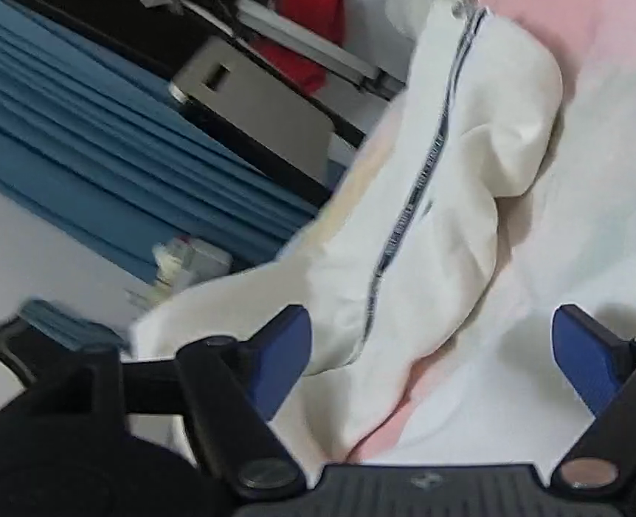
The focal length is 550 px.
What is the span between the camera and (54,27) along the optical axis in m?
1.780

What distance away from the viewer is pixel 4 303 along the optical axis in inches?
85.15

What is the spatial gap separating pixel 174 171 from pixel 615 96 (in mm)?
2009

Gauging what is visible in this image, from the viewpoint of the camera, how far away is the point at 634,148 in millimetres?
218

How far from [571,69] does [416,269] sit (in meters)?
0.154

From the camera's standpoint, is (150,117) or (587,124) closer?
(587,124)

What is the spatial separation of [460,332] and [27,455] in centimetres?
27.4

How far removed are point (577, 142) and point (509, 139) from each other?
4.0cm

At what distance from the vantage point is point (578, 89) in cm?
26.9

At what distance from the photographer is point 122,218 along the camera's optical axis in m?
2.346

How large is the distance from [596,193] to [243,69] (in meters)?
1.106

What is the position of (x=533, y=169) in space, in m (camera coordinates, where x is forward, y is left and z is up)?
(0.280, -0.116, 0.048)

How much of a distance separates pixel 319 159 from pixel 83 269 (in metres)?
1.762

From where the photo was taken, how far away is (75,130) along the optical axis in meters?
2.059

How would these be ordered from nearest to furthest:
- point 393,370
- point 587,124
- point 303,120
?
point 587,124
point 393,370
point 303,120

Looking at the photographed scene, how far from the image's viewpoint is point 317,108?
1346 mm

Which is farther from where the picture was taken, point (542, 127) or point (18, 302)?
point (18, 302)

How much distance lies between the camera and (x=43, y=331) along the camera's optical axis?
2.164m

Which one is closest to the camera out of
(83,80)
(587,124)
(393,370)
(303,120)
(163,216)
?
(587,124)

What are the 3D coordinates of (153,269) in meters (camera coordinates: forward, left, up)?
(2.514, 0.777, -0.066)

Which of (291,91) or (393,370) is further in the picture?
(291,91)

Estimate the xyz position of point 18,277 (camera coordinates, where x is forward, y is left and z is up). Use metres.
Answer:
(2.274, 1.388, -0.123)

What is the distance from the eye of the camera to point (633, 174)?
0.706 feet
